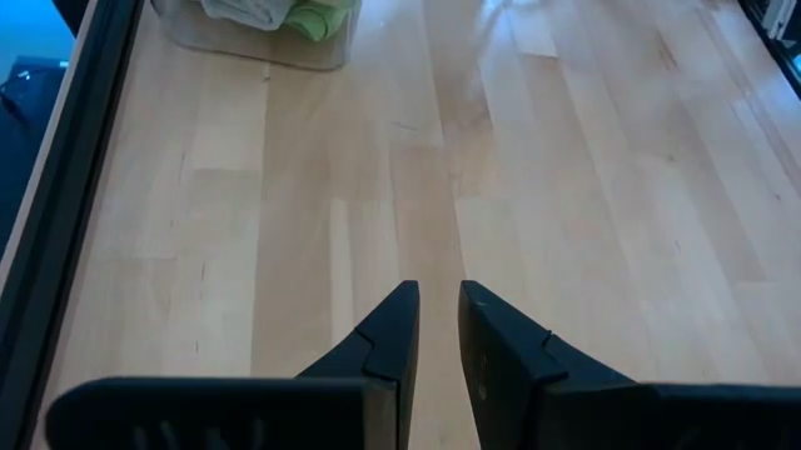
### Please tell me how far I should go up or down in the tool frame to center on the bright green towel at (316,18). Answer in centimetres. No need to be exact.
up: 10

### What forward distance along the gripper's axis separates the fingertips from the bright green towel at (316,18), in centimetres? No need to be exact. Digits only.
26

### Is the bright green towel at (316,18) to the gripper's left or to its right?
left

